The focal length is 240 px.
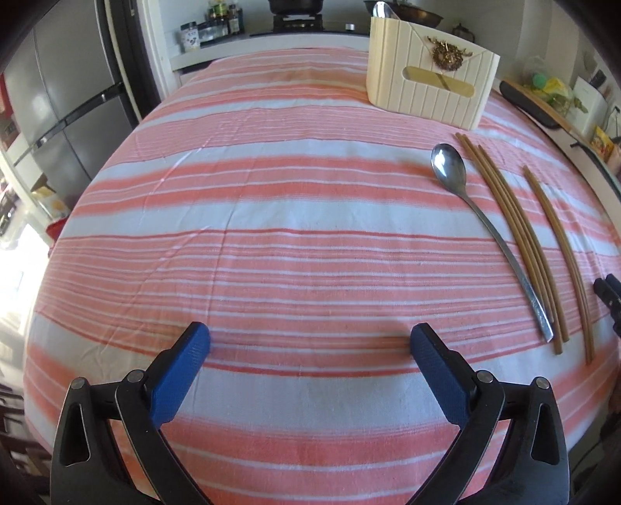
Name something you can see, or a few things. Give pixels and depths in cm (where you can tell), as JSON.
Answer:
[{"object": "cream ribbed utensil holder", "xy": [430, 84], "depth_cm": 20.1}, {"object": "fridge", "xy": [65, 100]}, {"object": "metal spoon", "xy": [481, 221], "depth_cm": 15.0}]

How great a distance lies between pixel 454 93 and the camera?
7.86 inches

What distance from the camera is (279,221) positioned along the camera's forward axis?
0.486 ft

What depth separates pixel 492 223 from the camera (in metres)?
0.148

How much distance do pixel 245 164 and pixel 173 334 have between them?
0.140 meters

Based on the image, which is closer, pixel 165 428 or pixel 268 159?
pixel 165 428

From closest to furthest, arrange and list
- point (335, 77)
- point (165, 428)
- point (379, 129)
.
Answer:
1. point (165, 428)
2. point (379, 129)
3. point (335, 77)

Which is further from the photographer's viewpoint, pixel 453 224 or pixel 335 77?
pixel 335 77

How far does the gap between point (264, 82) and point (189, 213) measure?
0.286 meters

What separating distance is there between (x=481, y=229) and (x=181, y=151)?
0.914 feet

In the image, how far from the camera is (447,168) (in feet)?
0.526

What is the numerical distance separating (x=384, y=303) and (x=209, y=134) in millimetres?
234

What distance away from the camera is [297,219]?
14.9 centimetres

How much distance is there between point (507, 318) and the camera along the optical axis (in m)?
0.108

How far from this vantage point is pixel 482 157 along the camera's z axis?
19.6 centimetres

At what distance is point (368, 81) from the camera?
0.845 feet

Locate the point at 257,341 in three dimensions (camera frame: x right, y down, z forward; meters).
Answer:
(-0.024, 0.040, 0.108)

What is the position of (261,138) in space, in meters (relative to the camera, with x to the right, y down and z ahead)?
(-0.044, -0.111, 0.204)
